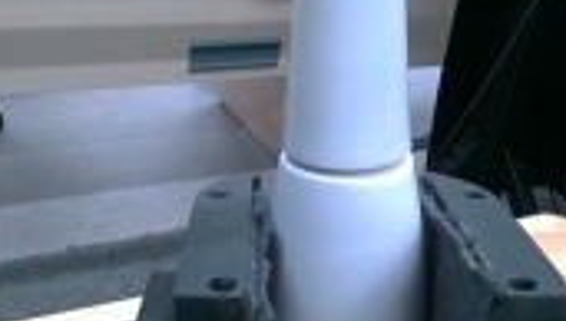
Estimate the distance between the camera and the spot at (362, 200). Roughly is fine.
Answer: 0.1 m.
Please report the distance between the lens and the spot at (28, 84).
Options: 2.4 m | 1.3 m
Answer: 1.3 m
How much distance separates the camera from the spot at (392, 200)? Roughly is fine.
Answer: 0.1 m.
